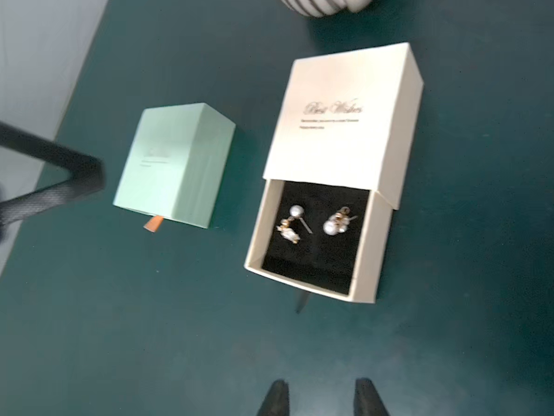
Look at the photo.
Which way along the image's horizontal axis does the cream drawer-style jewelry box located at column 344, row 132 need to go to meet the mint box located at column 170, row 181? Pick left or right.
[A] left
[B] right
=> [A]
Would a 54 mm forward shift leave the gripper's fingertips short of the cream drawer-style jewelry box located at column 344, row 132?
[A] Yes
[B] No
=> [A]
